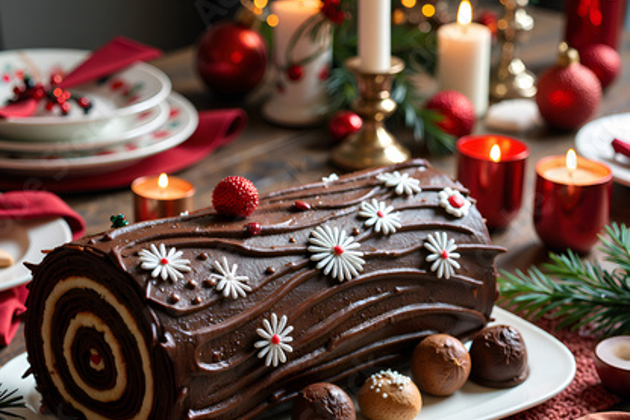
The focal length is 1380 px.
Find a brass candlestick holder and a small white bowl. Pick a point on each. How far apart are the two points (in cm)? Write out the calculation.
Brass candlestick holder: pixel (373, 122), depth ~ 112.3 cm
Small white bowl: pixel (41, 64), depth ~ 119.2 cm
Difference in the image plane ~ 28.7 cm
Depth difference = 119.2 - 112.3 = 6.9 cm
Total distance = sqrt(difference in the image plane**2 + depth difference**2) = sqrt(28.7**2 + 6.9**2) = 29.5 cm
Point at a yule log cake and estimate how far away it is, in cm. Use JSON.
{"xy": [253, 307], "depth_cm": 79.0}
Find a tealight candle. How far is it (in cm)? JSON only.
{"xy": [571, 202], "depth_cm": 98.1}
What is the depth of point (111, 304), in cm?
77.8
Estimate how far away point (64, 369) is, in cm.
81.2
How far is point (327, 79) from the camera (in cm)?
121.4
